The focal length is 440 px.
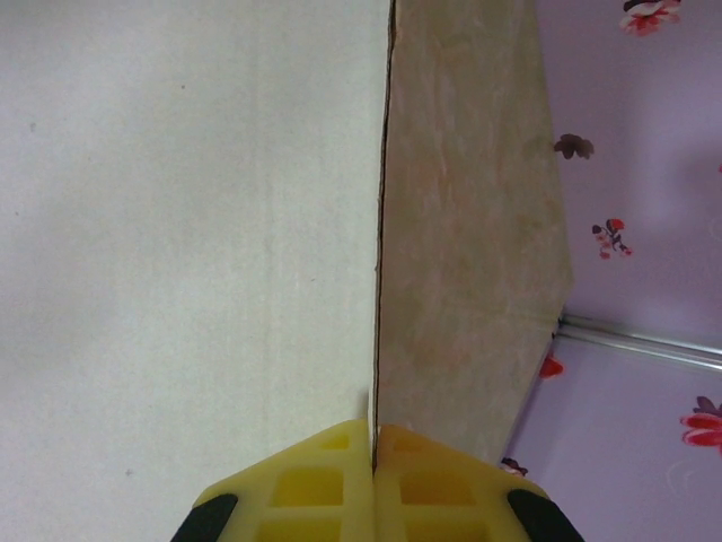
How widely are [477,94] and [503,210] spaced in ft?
0.384

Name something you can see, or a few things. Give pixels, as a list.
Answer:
- pale panel (193,226)

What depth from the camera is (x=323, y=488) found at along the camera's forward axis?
0.071m

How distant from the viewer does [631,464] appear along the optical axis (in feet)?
1.774

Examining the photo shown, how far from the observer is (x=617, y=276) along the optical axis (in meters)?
0.592

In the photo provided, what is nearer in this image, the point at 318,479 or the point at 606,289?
the point at 318,479

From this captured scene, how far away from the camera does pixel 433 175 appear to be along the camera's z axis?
0.322m

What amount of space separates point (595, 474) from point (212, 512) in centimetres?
62.3

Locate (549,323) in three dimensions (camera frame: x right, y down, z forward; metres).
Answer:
(0.247, 0.069, 0.583)

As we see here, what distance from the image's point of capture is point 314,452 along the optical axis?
0.077 meters

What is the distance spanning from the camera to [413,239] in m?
0.313

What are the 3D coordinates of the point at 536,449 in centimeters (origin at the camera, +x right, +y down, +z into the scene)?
(23.7, 24.5, 60.0)

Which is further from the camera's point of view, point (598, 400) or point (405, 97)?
point (598, 400)

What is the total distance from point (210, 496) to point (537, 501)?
47 mm

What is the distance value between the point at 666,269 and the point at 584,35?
30.7cm

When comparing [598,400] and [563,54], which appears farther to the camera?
[598,400]

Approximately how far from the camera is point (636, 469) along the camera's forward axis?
1.757ft

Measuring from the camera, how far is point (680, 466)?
0.518m
